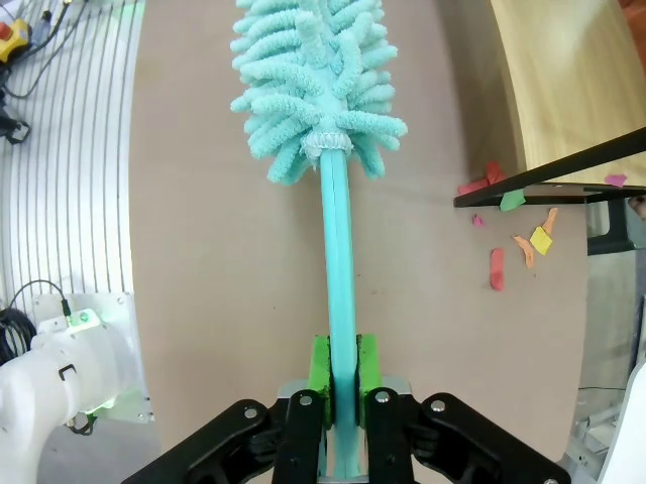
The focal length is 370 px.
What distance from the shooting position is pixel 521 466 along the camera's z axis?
68 mm

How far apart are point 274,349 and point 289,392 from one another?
1.049 feet

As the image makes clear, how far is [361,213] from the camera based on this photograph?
0.40 meters

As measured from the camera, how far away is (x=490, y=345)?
1.266ft

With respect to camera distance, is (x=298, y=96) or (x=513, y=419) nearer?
(x=298, y=96)

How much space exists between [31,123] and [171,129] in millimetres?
437

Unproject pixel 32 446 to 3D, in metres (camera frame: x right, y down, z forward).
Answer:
(-0.311, 0.216, 0.281)

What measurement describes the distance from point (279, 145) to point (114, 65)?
61.0 cm

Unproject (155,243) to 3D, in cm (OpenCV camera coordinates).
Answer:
(-19.7, -1.1, 43.7)

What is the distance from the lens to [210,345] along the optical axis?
43.1 centimetres

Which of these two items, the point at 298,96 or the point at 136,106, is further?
the point at 136,106

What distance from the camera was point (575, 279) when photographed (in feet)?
1.21

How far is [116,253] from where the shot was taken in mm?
586

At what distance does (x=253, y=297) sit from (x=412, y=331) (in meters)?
0.18

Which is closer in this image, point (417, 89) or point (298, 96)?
point (298, 96)

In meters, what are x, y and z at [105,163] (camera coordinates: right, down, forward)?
(-0.371, -0.159, 0.578)

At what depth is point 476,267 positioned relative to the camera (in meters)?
0.39

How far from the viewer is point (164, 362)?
44.1 cm

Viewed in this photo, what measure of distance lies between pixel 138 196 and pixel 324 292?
0.27 metres

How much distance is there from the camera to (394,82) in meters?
0.39

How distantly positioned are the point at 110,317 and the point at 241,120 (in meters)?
0.43
